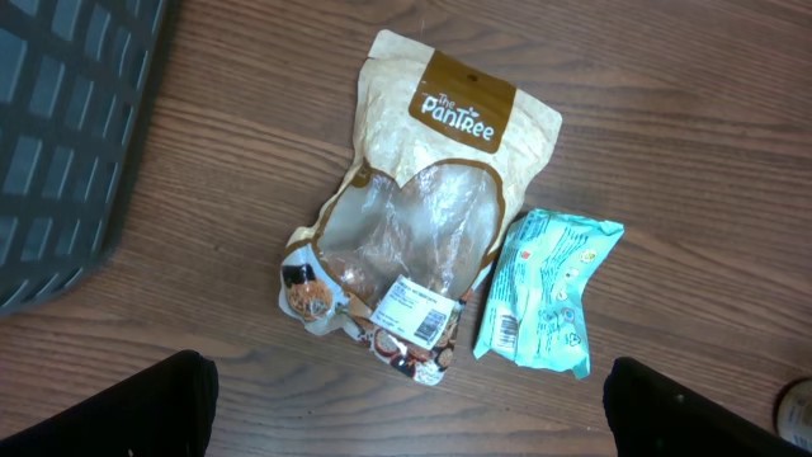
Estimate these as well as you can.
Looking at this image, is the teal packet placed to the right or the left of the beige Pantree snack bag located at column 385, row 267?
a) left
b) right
b
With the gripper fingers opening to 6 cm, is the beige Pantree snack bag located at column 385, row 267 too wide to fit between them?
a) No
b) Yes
b
